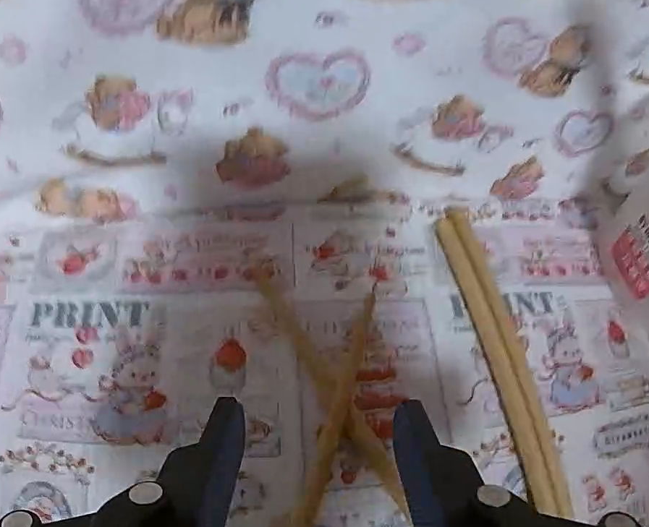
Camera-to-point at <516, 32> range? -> 135 mm.
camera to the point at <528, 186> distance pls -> 212 mm.
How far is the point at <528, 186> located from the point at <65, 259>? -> 226 mm.
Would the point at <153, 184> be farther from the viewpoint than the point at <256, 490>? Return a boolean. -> True
